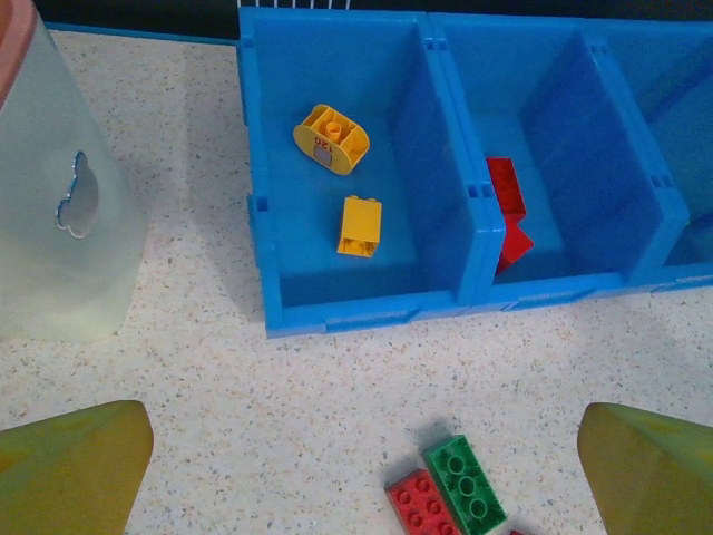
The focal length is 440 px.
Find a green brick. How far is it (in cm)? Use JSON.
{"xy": [476, 509], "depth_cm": 31.4}
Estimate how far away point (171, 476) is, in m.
0.304
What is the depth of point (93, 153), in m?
0.253
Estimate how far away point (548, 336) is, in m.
0.390
